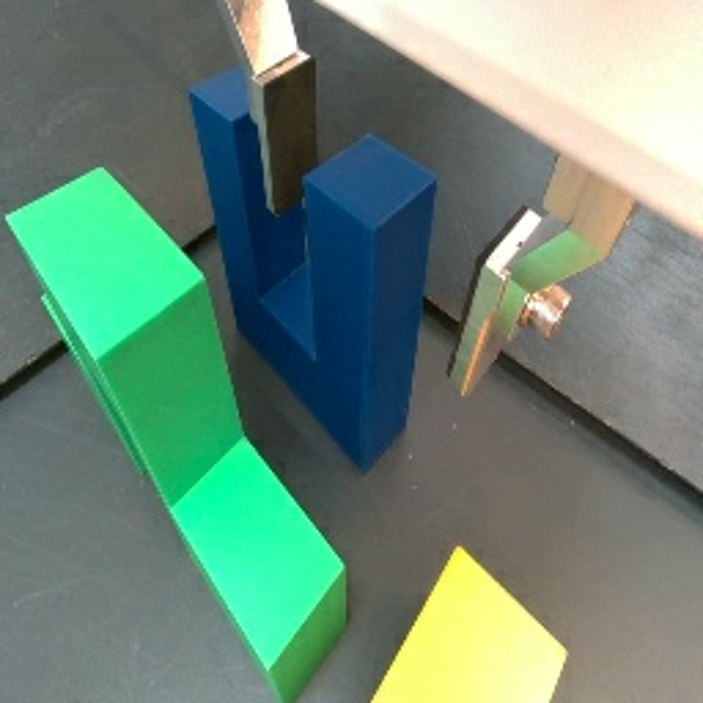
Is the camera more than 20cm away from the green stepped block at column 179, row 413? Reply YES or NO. NO
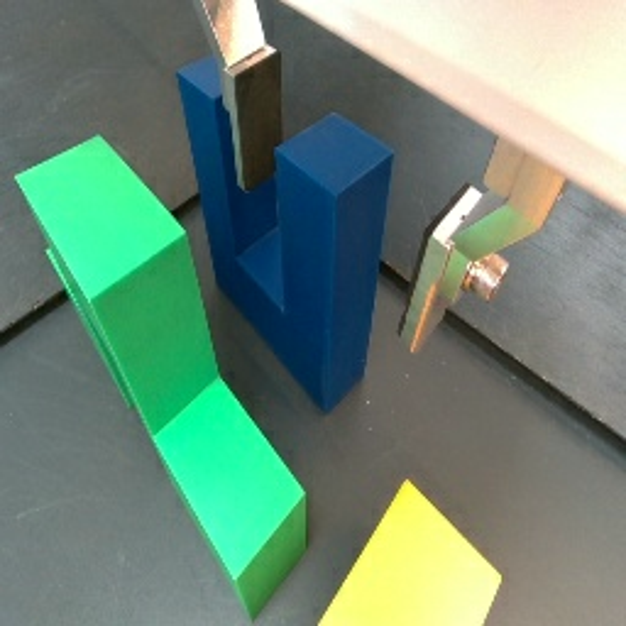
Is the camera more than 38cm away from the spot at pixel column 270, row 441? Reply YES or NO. NO
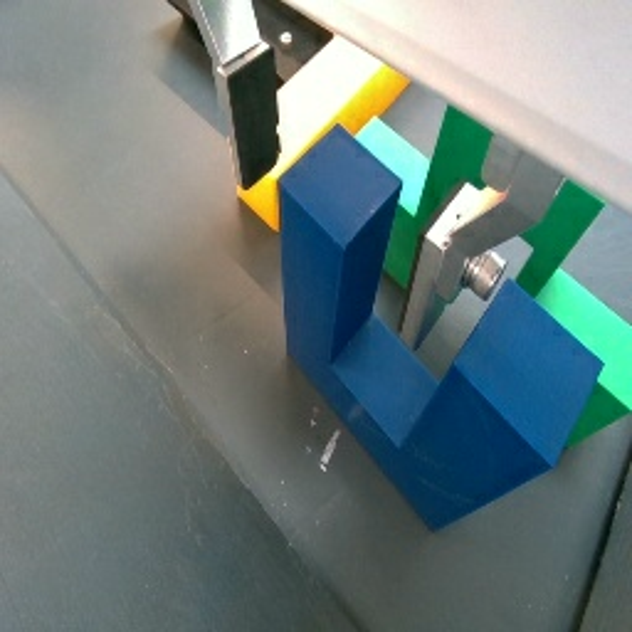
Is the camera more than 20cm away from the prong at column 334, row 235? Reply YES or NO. NO
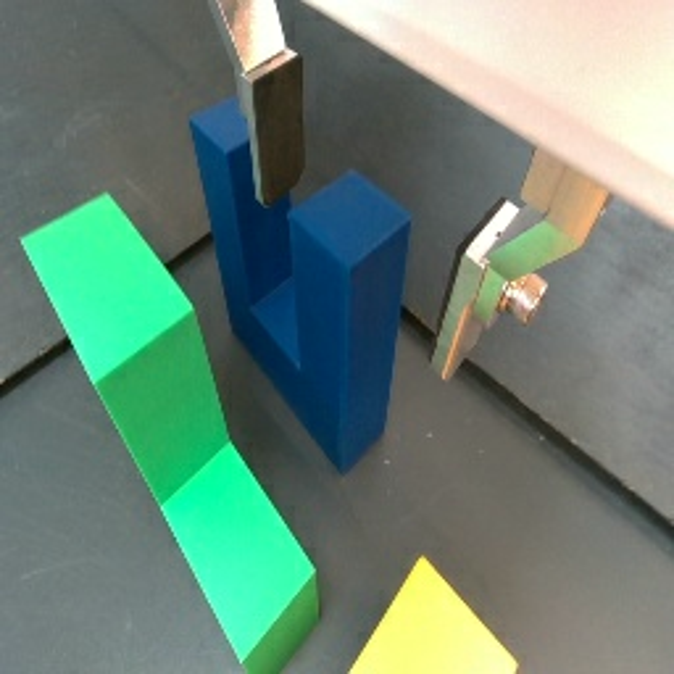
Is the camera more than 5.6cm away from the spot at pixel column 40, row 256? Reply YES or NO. YES
